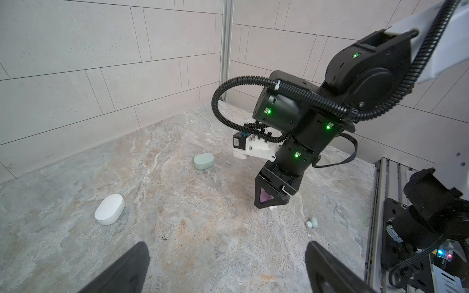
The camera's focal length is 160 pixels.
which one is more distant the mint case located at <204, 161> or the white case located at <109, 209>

mint case

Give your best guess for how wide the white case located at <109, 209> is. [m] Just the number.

0.046

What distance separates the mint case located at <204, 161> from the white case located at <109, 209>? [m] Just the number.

0.230

